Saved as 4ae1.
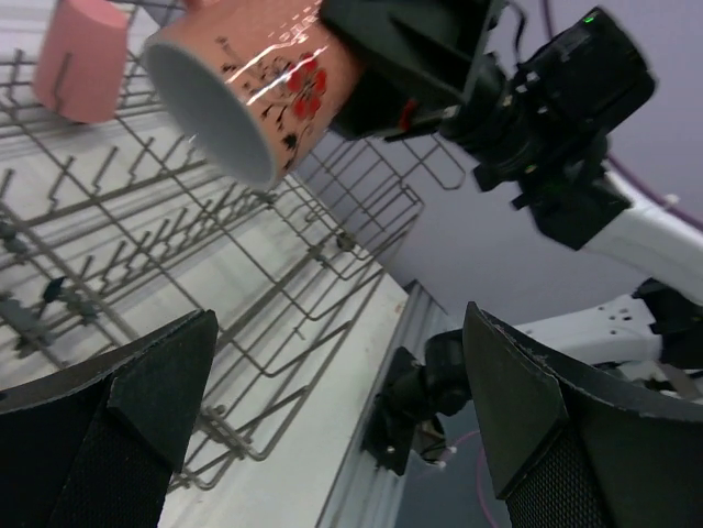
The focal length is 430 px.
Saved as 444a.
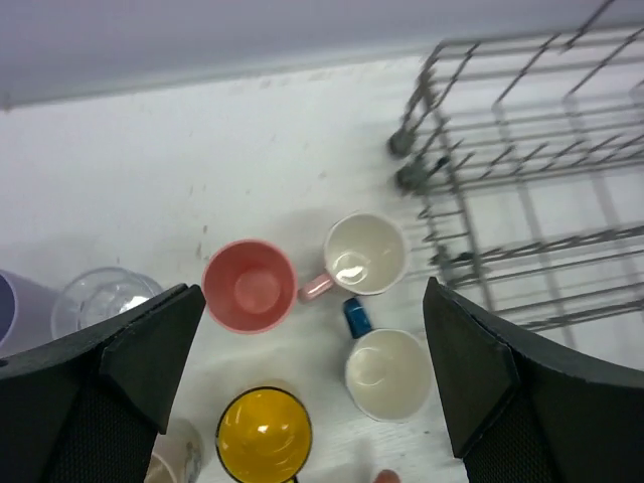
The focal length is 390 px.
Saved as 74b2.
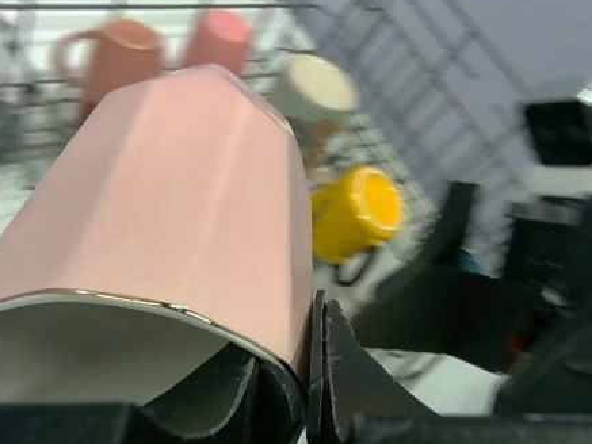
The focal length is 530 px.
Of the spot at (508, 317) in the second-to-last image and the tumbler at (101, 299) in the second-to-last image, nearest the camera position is the tumbler at (101, 299) in the second-to-last image.
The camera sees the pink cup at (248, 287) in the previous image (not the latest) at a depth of 41.8 cm.
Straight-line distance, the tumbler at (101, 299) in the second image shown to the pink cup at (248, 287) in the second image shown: 13.7 cm.
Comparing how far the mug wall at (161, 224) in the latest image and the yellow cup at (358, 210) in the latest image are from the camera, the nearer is the mug wall.
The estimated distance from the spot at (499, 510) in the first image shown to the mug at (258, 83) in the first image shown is 69.8 cm.
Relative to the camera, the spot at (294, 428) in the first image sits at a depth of 48.0 cm.
